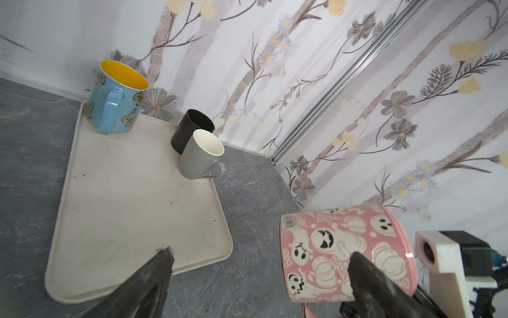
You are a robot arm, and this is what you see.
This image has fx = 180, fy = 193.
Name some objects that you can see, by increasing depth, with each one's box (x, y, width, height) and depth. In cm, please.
1. beige tray: [45, 109, 188, 194]; 31.4 cm
2. blue mug: [84, 60, 65, 74]; 31.6 cm
3. white mug: [179, 129, 46, 51]; 38.5 cm
4. black mug: [171, 109, 44, 45]; 49.2 cm

